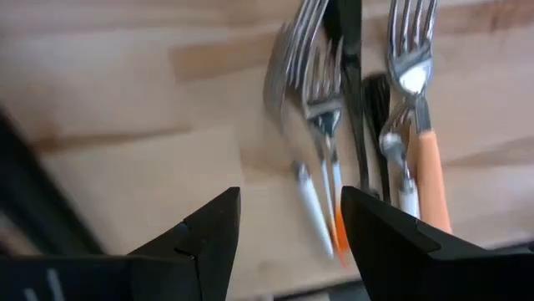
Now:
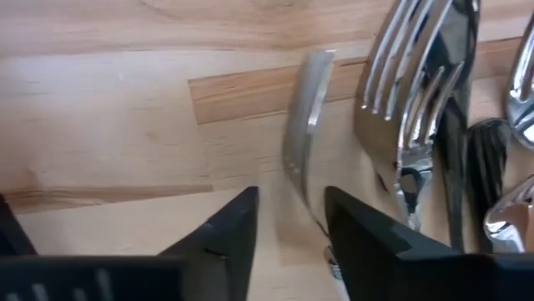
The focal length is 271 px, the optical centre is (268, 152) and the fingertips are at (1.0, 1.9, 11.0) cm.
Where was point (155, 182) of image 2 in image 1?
[148, 127]
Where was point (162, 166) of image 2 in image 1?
[152, 115]
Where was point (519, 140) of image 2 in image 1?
[397, 82]
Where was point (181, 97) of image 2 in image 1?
[163, 62]
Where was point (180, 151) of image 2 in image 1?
[165, 103]
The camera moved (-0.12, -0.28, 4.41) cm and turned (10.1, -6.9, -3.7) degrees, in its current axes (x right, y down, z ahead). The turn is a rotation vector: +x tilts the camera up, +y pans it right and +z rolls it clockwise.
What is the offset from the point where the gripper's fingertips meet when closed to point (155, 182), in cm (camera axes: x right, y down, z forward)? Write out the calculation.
Same point in image 1: (148, 127)
Lens distortion: small
Without the rotation = (148, 127) rotated by (-10.1, 6.9, 3.7) degrees = (186, 169)
Disparity in x = 186 - 155 = 31 px
Pixels from centre = 186 - 268 = -82 px
Depth = (focal length · move right - pixels from centre · move ahead) / disparity = (271 · (-0.12) - (-82) · 4.41) / 31 = (-32.52 - (-361.62)) / 31 = 329.1 / 31 = 10.6 cm
Right of the camera = (x - centre x) · depth / focal length = (155 - 268) · 10.6 / 271 = -4.4 cm
Down from the camera = (y - centre y) · depth / focal length = (182 - 152) · 10.6 / 271 = 1.2 cm
Offset = (right, down, depth) - fingertips = (-4.4, 1.2, 10.6) - (1.0, 1.9, 11.0) = (-5.4, -0.7, -0.4) cm
Between the fingers? no
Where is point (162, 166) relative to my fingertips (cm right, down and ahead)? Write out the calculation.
Same point in image 1: (152, 115)
Lens distortion: small
Without the rotation = (152, 115) rotated by (-10.1, 6.9, 3.7) degrees = (191, 158)
Disparity in x = 191 - 162 = 29 px
Pixels from centre = 191 - 268 = -77 px
Depth = (focal length · move right - pixels from centre · move ahead) / disparity = (271 · (-0.12) - (-77) · 4.41) / 29 = (-32.52 - (-339.57)) / 29 = 307.05 / 29 = 10.6 cm
Right of the camera = (x - centre x) · depth / focal length = (162 - 268) · 10.6 / 271 = -4.1 cm
Down from the camera = (y - centre y) · depth / focal length = (166 - 152) · 10.6 / 271 = 0.5 cm
Offset = (right, down, depth) - fingertips = (-4.1, 0.5, 10.6) - (1.0, 1.9, 11.0) = (-5.1, -1.4, -0.4) cm
Between the fingers? no
